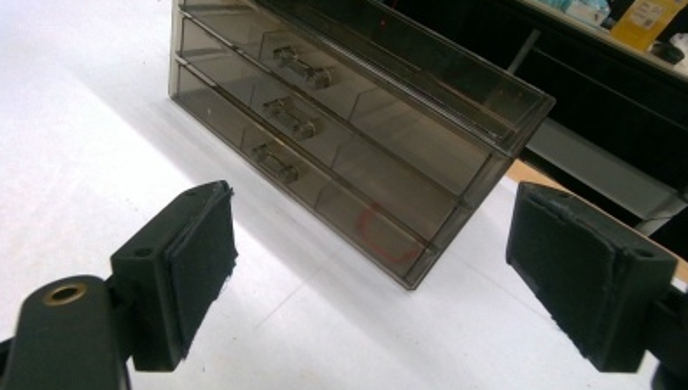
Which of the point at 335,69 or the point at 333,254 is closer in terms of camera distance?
the point at 335,69

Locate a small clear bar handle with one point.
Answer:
(300, 67)

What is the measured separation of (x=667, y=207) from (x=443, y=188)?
1565mm

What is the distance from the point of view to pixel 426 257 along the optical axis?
8.35 inches

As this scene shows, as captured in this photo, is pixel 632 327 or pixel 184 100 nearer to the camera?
pixel 632 327

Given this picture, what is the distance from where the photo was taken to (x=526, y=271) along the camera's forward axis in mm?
94

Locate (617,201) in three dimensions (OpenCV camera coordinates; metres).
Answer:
(1.033, 0.026, 1.440)

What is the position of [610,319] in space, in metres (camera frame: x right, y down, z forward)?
(0.048, 0.023, 0.069)

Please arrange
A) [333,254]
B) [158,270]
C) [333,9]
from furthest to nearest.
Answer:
[333,9] > [333,254] > [158,270]

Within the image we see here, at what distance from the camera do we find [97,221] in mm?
196

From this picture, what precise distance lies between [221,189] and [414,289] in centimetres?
15.8

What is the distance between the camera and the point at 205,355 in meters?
0.166

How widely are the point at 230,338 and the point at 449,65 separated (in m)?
0.238

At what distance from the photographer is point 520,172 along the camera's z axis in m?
0.418

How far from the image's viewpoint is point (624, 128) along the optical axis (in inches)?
53.44

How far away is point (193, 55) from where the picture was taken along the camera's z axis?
261 millimetres

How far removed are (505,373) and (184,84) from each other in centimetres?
28.1

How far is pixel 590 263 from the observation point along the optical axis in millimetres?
73

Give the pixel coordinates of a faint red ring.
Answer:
(382, 221)
